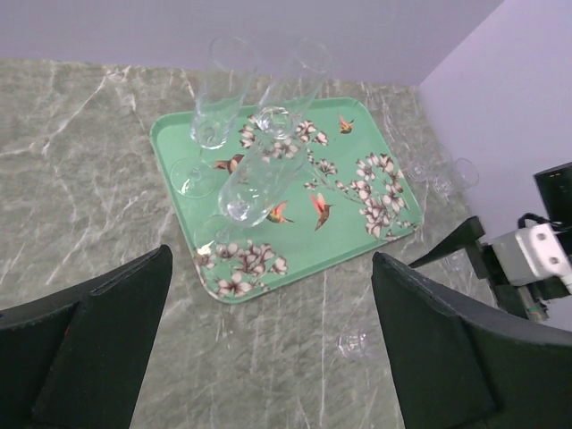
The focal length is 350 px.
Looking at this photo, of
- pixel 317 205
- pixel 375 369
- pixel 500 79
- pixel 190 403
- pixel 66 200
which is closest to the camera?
pixel 190 403

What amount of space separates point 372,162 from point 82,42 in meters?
0.531

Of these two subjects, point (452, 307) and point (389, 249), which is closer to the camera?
point (452, 307)

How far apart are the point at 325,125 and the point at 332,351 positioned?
0.414 m

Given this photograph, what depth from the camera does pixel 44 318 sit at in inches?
2.96

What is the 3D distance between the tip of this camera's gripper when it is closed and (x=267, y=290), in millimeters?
355

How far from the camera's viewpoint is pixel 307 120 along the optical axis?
2.202ft

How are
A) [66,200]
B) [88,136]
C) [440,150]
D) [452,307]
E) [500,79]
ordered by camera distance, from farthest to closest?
[440,150] → [500,79] → [88,136] → [66,200] → [452,307]

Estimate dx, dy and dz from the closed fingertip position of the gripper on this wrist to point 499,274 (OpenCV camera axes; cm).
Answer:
(23.0, 4.3, 21.4)

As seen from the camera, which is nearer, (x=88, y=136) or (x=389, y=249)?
(x=88, y=136)

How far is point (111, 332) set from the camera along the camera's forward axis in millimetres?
100

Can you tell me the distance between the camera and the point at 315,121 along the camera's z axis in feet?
2.227

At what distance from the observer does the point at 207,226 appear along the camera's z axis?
0.509 meters

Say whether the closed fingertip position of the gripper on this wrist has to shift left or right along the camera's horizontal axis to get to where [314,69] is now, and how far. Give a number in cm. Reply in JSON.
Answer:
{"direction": "right", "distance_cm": 3.7}

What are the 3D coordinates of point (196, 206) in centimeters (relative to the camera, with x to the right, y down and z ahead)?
(-13.0, -1.4, 51.4)

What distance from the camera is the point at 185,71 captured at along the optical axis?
0.605 m

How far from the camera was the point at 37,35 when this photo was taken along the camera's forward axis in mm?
486

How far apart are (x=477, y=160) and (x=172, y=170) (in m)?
0.658

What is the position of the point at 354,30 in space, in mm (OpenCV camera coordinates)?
(131, -351, 657)

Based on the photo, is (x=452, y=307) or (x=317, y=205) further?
(x=317, y=205)

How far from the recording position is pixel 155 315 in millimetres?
133

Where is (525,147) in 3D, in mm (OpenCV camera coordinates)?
(482, -139, 691)

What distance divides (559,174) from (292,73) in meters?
0.285

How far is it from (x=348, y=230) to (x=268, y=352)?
0.809ft

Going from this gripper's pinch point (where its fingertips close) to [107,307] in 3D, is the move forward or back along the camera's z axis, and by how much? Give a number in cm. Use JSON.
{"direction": "back", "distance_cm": 5.2}

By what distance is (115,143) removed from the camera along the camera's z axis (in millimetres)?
506

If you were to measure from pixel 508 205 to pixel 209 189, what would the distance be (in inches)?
24.50
